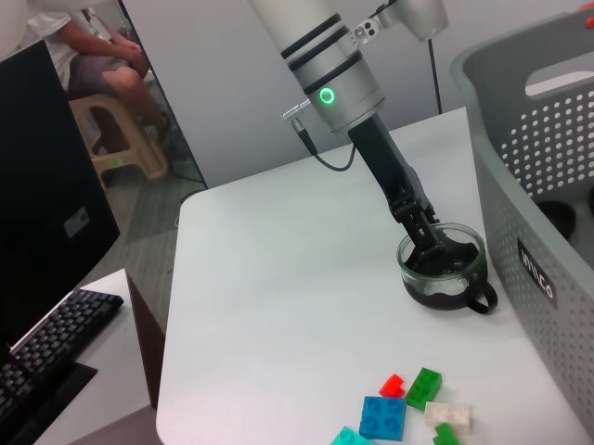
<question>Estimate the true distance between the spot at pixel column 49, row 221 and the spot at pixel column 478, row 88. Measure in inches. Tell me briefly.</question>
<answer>Close to 25.1 inches.</answer>
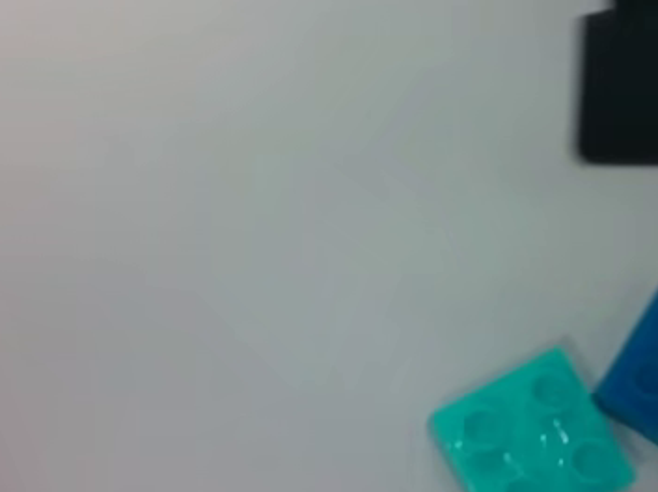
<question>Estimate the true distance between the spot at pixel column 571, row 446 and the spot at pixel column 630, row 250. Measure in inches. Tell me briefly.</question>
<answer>Close to 1.9 inches.</answer>
